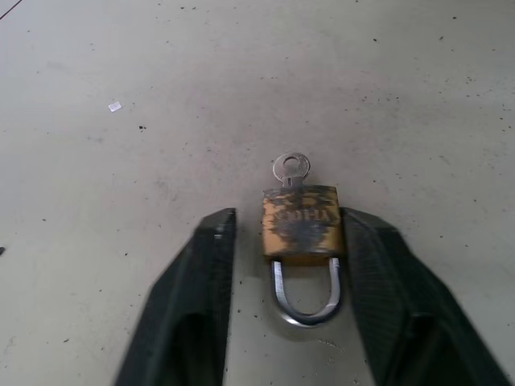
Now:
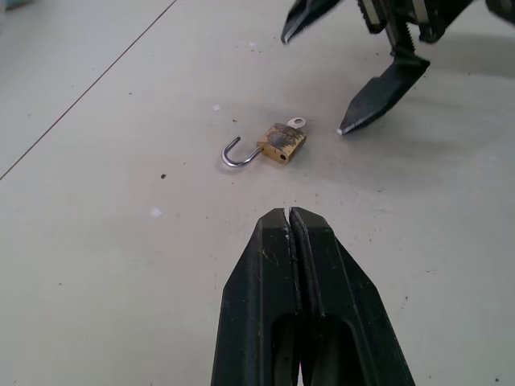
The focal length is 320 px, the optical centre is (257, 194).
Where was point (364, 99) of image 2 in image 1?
moved
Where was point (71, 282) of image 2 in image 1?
out of view
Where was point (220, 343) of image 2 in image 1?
on the gripper
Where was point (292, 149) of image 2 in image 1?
moved
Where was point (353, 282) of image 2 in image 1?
on the gripper
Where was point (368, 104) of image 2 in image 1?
moved
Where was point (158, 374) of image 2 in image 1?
out of view
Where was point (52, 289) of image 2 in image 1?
out of view
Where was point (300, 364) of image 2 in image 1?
on the gripper
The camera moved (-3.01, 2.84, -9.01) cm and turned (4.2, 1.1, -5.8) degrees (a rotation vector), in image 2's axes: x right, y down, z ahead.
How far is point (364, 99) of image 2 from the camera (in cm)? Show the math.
Same point in image 1: it moved, so can't triangulate
Estimated depth ~ 20.6 cm
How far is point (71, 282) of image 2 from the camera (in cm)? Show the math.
Same point in image 1: out of view, so can't triangulate
Estimated depth ~ 15.0 cm
